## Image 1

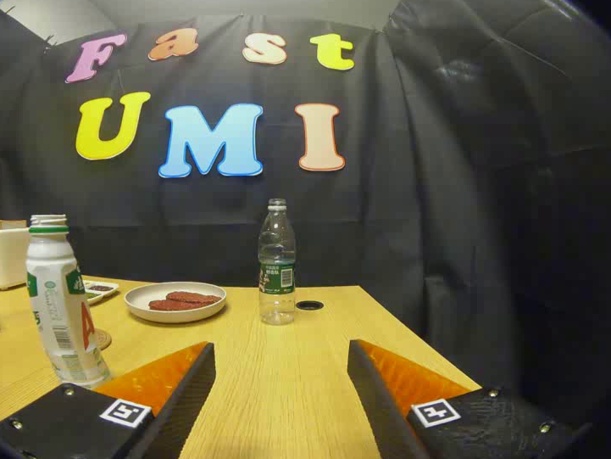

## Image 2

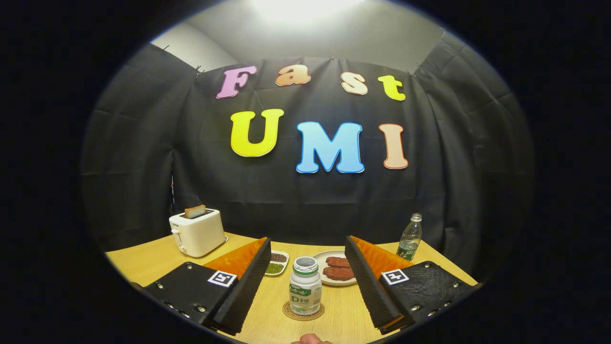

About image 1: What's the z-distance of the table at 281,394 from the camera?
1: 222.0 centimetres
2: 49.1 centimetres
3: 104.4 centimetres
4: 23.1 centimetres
4
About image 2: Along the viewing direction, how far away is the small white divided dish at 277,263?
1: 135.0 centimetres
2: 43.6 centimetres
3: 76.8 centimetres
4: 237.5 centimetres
2
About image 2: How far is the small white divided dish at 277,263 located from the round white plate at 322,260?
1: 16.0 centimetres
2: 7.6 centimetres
1
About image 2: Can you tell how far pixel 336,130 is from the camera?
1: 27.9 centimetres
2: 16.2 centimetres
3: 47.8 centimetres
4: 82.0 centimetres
4
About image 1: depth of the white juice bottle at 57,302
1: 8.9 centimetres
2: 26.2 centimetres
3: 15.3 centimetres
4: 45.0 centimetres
3
